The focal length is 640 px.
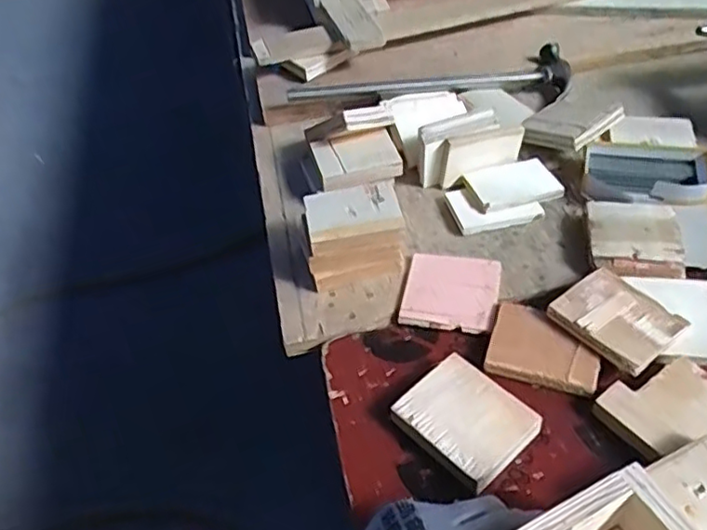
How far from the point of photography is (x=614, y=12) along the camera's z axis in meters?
0.910

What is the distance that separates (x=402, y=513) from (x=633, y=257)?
0.343 meters

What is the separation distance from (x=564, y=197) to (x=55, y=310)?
1.068 metres

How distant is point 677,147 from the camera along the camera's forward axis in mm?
713

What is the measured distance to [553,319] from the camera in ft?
1.834

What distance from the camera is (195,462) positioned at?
4.349 ft

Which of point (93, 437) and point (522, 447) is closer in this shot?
point (522, 447)

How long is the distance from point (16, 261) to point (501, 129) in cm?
128.7

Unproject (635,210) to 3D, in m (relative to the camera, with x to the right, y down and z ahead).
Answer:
(0.280, -0.054, 0.639)

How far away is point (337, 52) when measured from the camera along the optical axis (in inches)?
33.76

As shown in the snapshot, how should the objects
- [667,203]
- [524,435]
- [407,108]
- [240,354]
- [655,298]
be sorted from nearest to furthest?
1. [524,435]
2. [655,298]
3. [667,203]
4. [407,108]
5. [240,354]

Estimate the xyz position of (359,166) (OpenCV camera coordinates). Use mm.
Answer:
(6, -105, 690)

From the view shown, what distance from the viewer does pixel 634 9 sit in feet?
2.979

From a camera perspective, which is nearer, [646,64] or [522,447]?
[522,447]

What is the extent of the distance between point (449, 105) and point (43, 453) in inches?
41.56

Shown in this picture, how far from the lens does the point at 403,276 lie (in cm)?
63.4

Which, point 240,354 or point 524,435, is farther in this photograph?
point 240,354

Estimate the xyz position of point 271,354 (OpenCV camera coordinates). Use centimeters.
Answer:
(-16.3, 17.8, 127.9)

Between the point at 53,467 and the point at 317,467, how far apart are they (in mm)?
530

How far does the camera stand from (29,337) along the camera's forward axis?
134.3 cm

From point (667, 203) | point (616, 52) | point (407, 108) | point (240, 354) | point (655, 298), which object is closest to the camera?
point (655, 298)

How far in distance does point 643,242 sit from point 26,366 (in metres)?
1.232

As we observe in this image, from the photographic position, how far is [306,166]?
2.431 ft
